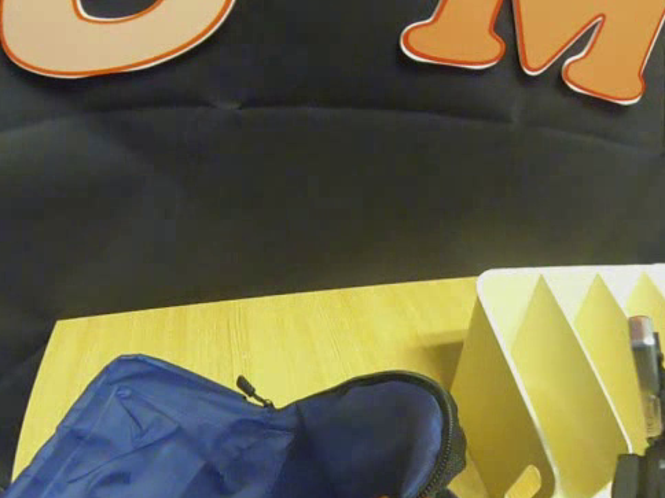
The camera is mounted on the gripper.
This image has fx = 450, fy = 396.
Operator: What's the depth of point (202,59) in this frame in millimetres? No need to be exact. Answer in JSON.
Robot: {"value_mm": 400}
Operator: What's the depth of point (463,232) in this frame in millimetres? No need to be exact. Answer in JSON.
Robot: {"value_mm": 633}
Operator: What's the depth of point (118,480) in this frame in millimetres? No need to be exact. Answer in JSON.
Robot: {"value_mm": 286}
